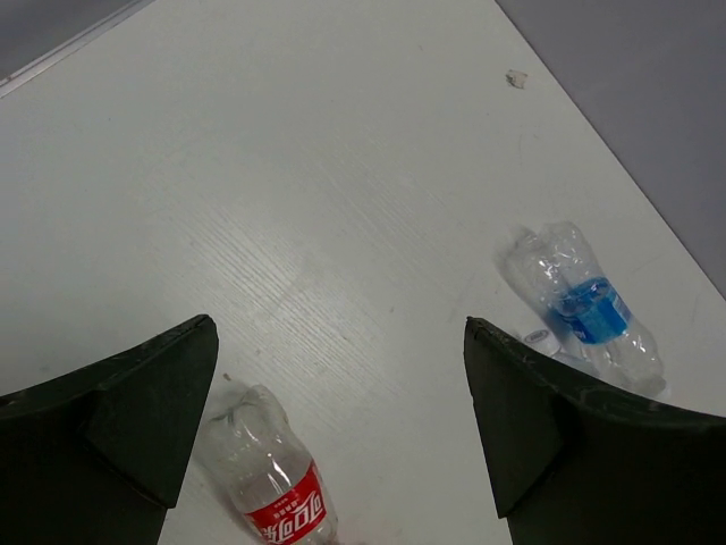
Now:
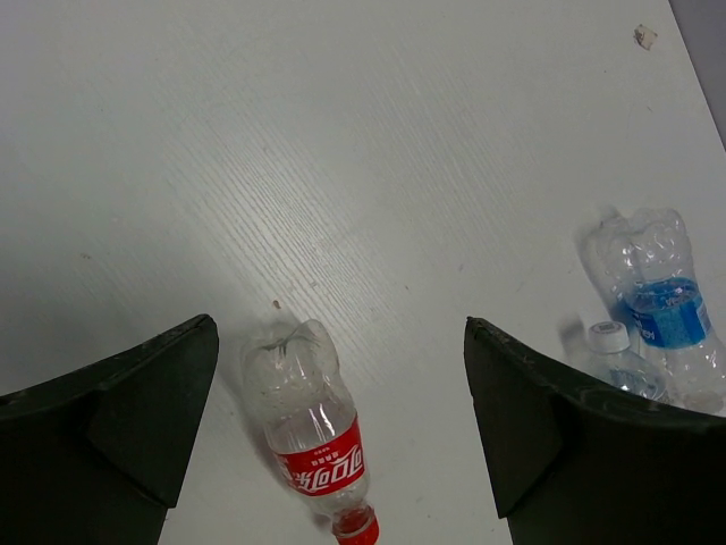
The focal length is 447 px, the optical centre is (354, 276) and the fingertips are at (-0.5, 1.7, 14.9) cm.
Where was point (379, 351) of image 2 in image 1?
[331, 400]
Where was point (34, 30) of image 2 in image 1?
out of view
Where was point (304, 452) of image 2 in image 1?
[265, 507]
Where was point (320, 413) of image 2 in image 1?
[275, 468]
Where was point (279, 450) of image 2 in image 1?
[244, 509]
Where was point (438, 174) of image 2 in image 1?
[354, 232]
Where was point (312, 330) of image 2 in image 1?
[257, 395]
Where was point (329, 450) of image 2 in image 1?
[288, 500]
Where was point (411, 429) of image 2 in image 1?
[375, 466]
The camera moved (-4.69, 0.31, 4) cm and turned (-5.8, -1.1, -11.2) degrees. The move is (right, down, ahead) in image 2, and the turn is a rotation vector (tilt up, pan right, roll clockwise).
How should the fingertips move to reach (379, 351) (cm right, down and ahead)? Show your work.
Same point in image 1: (331, 400)
Lens distortion: small
Corrected for the turn = (331, 400) rotated by (5.8, 1.1, 11.2) degrees = (321, 347)
Parallax in x = 321 - 379 = -58 px
Pixels from centre = 321 - 354 = -33 px
Depth = (focal length * move right - pixels from centre * move ahead) / parallax = (447 * (-4.69) - (-33) * 4) / (-58) = (-2096.43 - (-132)) / (-58) = -1964.43 / (-58) = 33.9 cm
Right of the camera = (x - centre x) * depth / focal length = (379 - 354) * 33.9 / 447 = 1.9 cm
Down from the camera = (y - centre y) * depth / focal length = (351 - 276) * 33.9 / 447 = 5.7 cm
From the fingertips = (right, down, depth) - fingertips = (1.9, 5.7, 33.9) - (-0.5, 1.7, 14.9) = (2.4, 4.0, 19.0) cm
Between the fingers? no
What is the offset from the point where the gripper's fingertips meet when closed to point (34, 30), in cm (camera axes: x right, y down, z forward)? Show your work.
Same point in image 1: out of view, so can't triangulate
Estimated depth: about 24.9 cm
Right of the camera: about -18.1 cm
Down from the camera: about -13.9 cm
From the fingertips = (right, down, depth) - fingertips = (-18.1, -13.9, 24.9) - (-0.5, 1.7, 14.9) = (-17.6, -15.6, 10.0) cm
Between the fingers? no
